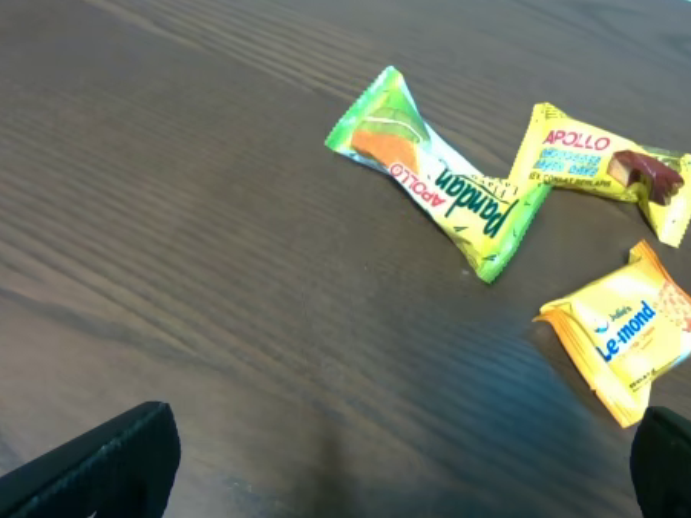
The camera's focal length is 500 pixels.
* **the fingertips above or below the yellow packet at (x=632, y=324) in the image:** below
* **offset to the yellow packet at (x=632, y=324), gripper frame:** right by 10.1 centimetres, then down by 5.1 centimetres, then forward by 11.3 centimetres
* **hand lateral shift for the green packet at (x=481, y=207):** right by 3.8 centimetres
